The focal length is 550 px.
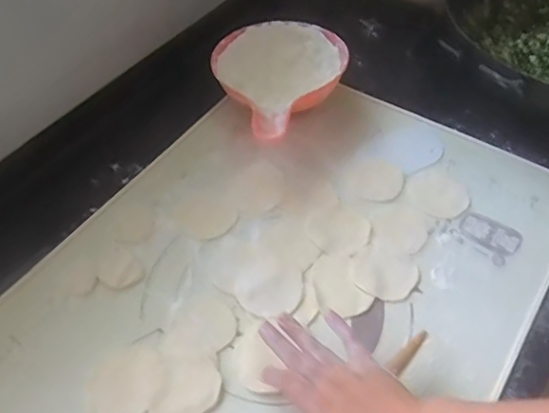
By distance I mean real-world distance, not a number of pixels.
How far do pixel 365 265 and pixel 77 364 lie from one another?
0.956ft

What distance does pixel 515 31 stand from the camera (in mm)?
750

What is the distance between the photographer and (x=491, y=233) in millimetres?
586

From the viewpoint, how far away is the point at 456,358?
19.72 inches

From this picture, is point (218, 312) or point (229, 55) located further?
point (229, 55)

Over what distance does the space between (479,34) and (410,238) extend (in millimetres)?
343

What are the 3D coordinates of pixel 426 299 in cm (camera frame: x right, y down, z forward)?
(15.0, 9.2, 54.3)

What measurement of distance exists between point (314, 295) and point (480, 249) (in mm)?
183

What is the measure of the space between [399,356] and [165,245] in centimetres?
26.6

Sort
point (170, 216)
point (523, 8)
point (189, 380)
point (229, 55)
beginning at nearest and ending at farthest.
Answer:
point (189, 380)
point (170, 216)
point (229, 55)
point (523, 8)

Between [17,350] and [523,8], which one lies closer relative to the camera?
[17,350]

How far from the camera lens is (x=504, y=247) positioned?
0.574 meters

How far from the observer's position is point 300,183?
63.9 centimetres

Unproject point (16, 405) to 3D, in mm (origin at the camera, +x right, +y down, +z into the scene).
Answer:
(-229, 177, 489)

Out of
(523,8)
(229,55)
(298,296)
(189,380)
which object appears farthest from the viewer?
(523,8)

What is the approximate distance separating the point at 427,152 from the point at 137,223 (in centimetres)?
34.8

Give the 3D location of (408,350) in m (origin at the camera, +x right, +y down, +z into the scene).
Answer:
(0.116, 0.125, 0.477)

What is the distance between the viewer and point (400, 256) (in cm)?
57.1

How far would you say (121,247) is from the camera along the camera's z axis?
1.913 feet

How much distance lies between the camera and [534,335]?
51.5cm

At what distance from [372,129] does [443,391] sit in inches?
13.31

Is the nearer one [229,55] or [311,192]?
[311,192]

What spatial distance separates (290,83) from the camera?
0.722 metres
